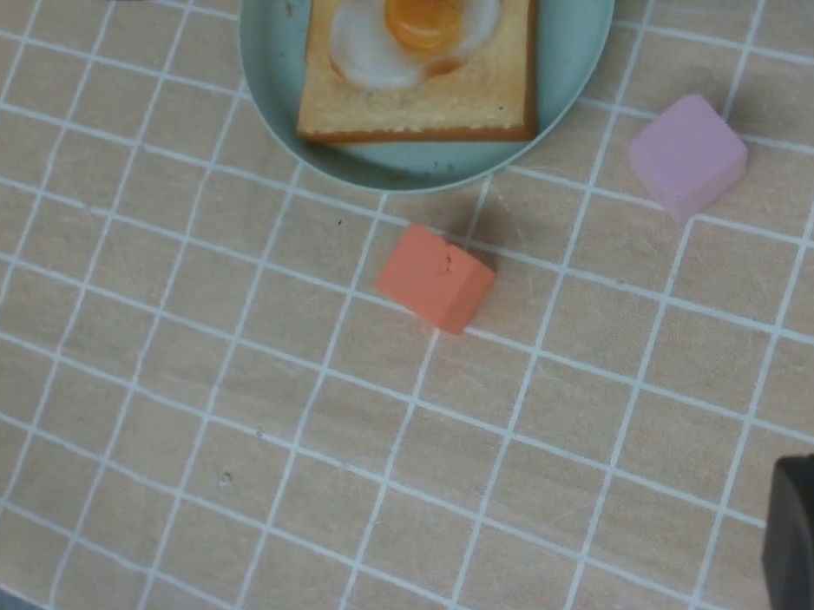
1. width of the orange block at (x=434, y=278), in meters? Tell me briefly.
Around 0.046m across.
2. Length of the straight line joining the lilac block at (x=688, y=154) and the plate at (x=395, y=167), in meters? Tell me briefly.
Around 0.144m.
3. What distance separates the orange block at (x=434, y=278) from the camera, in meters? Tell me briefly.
Estimated at 0.338m.
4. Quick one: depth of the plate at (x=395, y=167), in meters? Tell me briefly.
About 0.385m from the camera.
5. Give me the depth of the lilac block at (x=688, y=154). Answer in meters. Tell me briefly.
Roughly 0.321m.
